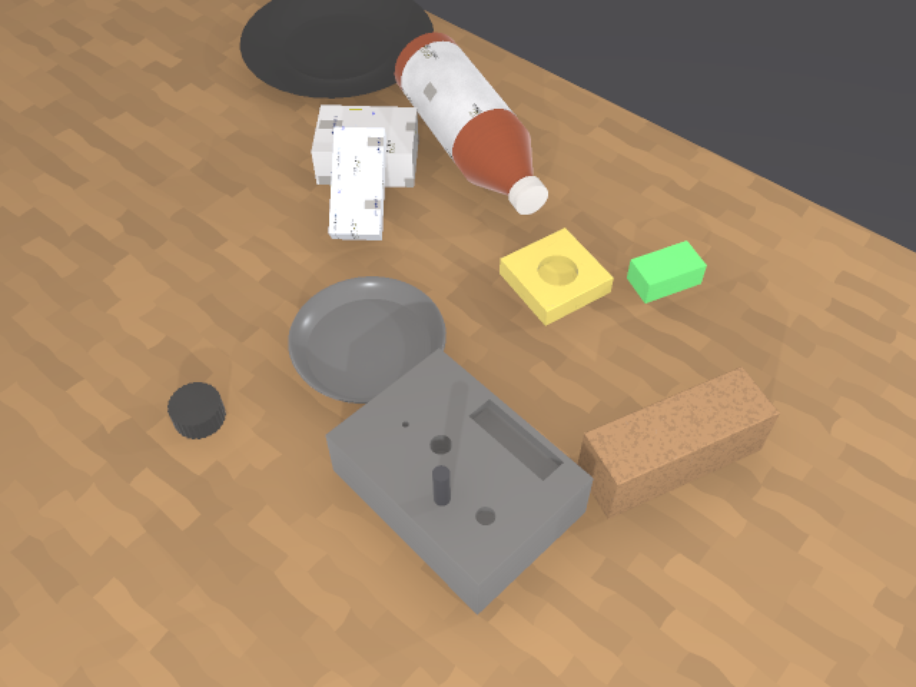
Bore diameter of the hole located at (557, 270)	32 mm
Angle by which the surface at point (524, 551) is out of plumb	1 deg
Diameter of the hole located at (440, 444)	15 mm
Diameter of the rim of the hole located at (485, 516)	13 mm
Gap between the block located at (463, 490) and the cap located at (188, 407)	91 mm
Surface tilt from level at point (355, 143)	31 deg
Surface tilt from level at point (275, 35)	20 deg
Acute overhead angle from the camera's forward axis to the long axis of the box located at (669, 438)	65 deg
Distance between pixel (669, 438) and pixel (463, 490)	138 mm
